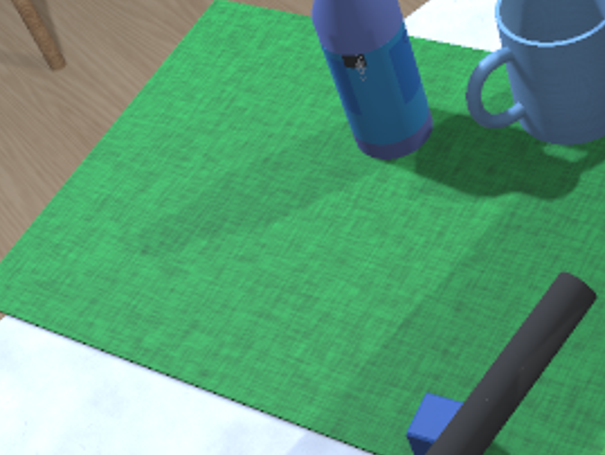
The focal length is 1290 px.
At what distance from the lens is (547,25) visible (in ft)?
2.841

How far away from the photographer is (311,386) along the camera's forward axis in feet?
2.564

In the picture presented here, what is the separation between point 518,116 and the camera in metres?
0.846

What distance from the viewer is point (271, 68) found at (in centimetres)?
98.1

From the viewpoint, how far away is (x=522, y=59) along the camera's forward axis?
2.640 feet

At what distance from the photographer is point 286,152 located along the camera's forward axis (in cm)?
91.8

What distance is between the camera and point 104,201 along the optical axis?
93.8 cm

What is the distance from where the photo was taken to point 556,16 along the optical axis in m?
0.861
